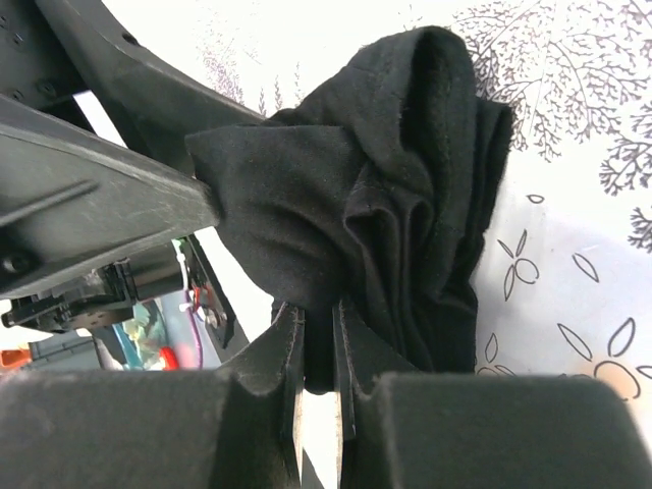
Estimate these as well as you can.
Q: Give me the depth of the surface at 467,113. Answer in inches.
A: Roughly 4 in from the viewpoint.
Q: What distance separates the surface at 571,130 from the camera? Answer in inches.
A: The depth is 3 in.
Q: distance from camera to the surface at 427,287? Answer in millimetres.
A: That's 114 mm.
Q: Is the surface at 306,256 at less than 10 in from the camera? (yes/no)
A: yes
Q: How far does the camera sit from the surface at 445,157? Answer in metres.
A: About 0.10 m.
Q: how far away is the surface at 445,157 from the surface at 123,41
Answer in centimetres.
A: approx 14 cm
